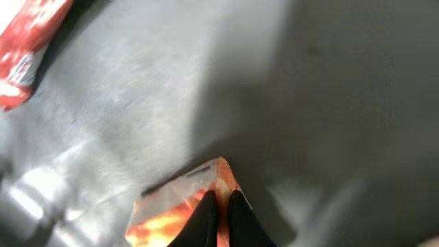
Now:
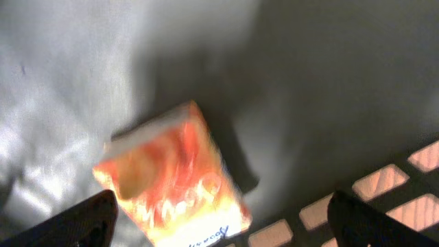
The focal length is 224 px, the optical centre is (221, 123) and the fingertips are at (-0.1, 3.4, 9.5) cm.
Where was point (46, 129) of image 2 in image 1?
[90, 174]
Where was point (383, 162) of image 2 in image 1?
out of view
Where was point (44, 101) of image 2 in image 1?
[90, 147]
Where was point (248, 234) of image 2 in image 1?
out of view
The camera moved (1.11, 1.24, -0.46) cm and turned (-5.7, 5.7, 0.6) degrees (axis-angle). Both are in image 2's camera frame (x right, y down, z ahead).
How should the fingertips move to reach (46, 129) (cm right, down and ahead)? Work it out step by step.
In image 1: (90, 174)
Lens distortion: small
Corrected for the turn = (90, 174) rotated by (5.7, -5.7, -0.6) degrees = (61, 155)
Parallax in y = 155 - 129 = 26 px
Pixels from centre = 155 - 123 = 32 px
Depth = (focal length * move down - pixels from centre * move ahead) / parallax = (224 * 1.24 - 32 * (-0.46)) / 26 = (277.76 - (-14.72)) / 26 = 292.48 / 26 = 11.2 cm
Right of the camera = (x - centre x) * depth / focal length = (46 - 221) * 11.2 / 224 = -8.7 cm
Down from the camera = (y - centre y) * depth / focal length = (129 - 123) * 11.2 / 224 = 0.3 cm
Offset = (right, down, depth) - fingertips = (-8.7, 0.3, 11.2) - (-0.1, 3.4, 9.5) = (-8.6, -3.1, 1.7) cm
Would the fingertips close on that exact spot? no
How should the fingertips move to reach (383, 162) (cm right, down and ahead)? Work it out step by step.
In image 1: out of view, so can't triangulate
Depth ~ 13.7 cm
Right of the camera ~ 10.1 cm
Down from the camera ~ 2.4 cm
Offset = (right, down, depth) - fingertips = (10.1, 2.4, 13.7) - (-0.1, 3.4, 9.5) = (10.2, -1.0, 4.2) cm
Would the fingertips close on that exact spot? no
